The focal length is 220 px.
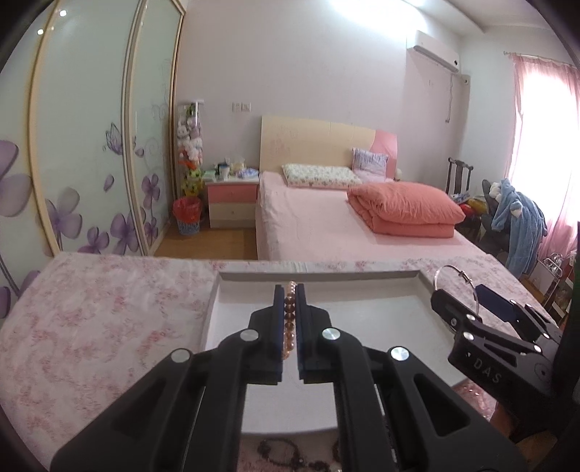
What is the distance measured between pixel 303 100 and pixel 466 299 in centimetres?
215.1

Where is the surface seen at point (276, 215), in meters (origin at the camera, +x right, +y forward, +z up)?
(-0.077, 1.300, 0.122)

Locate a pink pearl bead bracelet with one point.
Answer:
(290, 320)

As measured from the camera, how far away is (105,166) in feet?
2.899

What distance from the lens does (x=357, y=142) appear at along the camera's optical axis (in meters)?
2.086

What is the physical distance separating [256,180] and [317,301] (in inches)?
66.89

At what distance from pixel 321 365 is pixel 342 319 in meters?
0.229

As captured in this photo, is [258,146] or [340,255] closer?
[340,255]

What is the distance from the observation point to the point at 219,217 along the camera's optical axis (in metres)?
1.948

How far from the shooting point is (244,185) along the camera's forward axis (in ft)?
6.043

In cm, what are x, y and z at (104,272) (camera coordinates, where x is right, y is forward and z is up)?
(-33.5, 29.6, -6.4)

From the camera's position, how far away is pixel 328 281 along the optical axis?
0.316m

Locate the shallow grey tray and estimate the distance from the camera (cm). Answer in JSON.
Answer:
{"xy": [363, 312], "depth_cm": 28.9}

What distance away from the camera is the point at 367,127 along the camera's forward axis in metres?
2.092

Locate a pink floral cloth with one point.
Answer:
(102, 316)

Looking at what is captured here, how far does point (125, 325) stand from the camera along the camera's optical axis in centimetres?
21.8

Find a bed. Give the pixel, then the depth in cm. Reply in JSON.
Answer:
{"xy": [326, 222], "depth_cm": 127.6}

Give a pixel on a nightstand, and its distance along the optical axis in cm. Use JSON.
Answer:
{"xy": [232, 203], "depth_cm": 190.4}

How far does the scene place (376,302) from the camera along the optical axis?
12.08 inches

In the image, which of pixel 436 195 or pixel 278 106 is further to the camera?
pixel 278 106

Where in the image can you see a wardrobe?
(83, 145)

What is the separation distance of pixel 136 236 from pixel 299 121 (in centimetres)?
173.5

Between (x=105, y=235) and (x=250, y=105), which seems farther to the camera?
(x=250, y=105)
